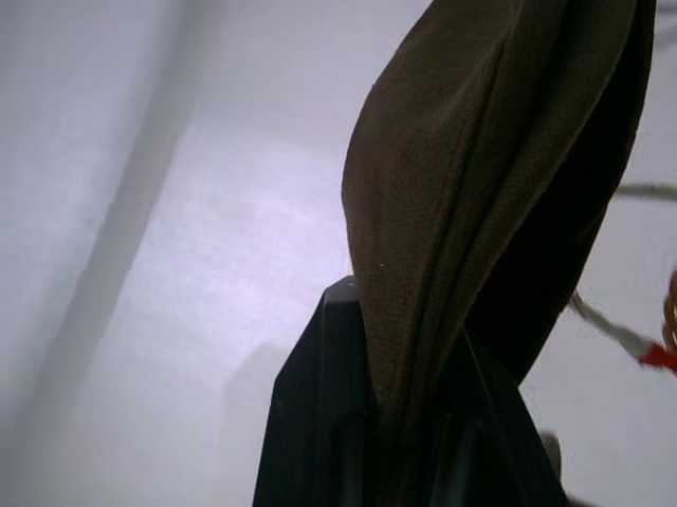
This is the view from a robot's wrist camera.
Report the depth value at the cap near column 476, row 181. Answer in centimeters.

About 6.3 cm from the camera.

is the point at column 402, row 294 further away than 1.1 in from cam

Yes

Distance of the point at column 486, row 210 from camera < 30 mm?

No

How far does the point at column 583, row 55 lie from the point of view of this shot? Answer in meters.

Looks like 0.070 m.

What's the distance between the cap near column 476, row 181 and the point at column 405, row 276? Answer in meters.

Around 0.018 m.

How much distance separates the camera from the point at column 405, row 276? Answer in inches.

Looks like 2.5 in.

